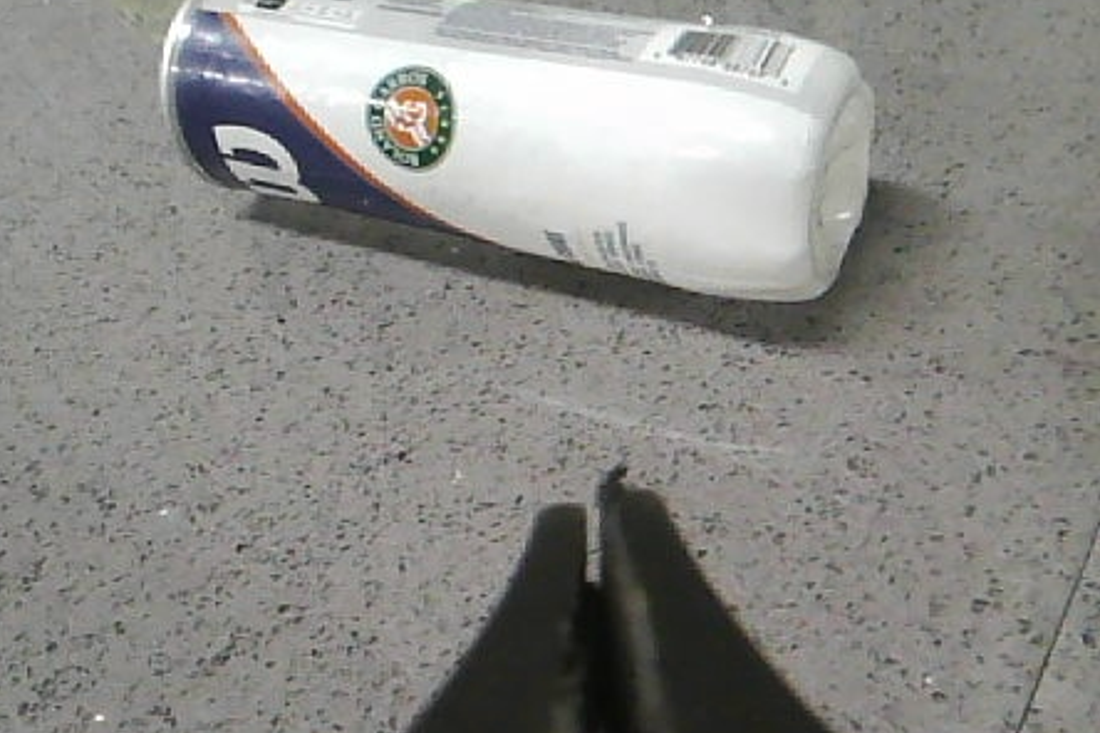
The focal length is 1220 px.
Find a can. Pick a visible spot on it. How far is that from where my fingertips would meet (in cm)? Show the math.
Where the fingertips would meet: pixel (610, 591), depth ≈ 11.7 cm
Can: pixel (682, 154), depth ≈ 30.5 cm
Forward = object depth - fingertip depth = 30.5 - 11.7 = 18.8 cm
Right of the fingertips ≈ 2.3 cm
Down from the fingertips ≈ -5.7 cm
Total distance = √(forward² + right² + down²) = √(18.8² + 2.3² + (-5.7)²) = 19.8 cm
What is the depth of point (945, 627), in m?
0.27
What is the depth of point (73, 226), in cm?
42.3
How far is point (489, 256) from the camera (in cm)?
38.1
